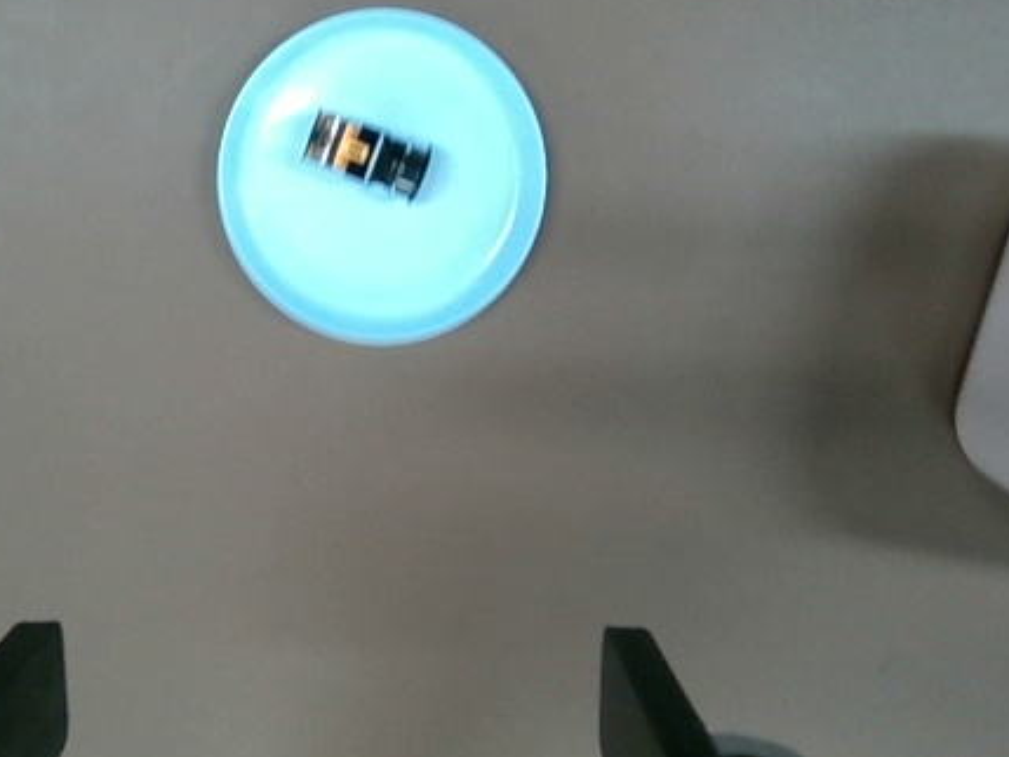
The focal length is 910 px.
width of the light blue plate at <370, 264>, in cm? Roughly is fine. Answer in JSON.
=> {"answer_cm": 18}
